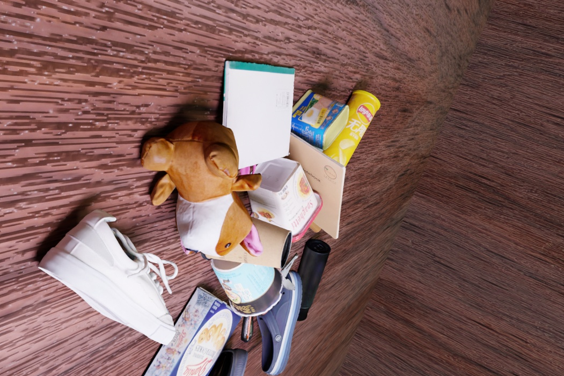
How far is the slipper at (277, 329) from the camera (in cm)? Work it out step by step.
Edge pixels: (291, 270), (267, 374)
Physical span parallel to the image plane ≈ 25.6 cm
Span in the image = √((291 - 267)² + (374 - 270)²) = 107 px
Focal length ≈ 490 px
Distance from the camera = focal length × physical span / span in the image = 490 × 25.6 / 107 = 117.2 cm
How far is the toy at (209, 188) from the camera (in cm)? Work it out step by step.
Edge pixels: (206, 120), (206, 255)
Physical span parallel to the image plane ≈ 17.0 cm
Span in the image = 255 - 120 = 135 px
Distance from the camera = focal length × physical span / span in the image = 490 × 17.0 / 135 = 61.7 cm
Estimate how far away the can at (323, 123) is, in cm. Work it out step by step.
Edge pixels: (293, 106), (341, 131)
Physical span parallel to the image plane ≈ 10.0 cm
Span in the image = √((341 - 293)² + (131 - 106)²) = 54 px
Distance from the camera = focal length × physical span / span in the image = 490 × 10.0 / 54 = 90.7 cm
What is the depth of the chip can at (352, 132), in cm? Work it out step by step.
Edge pixels: (370, 92), (332, 158)
Physical span parallel to the image plane ≈ 17.3 cm
Span in the image = √((370 - 332)² + (158 - 92)²) = 76 px
Distance from the camera = focal length × physical span / span in the image = 490 × 17.3 / 76 = 111.5 cm
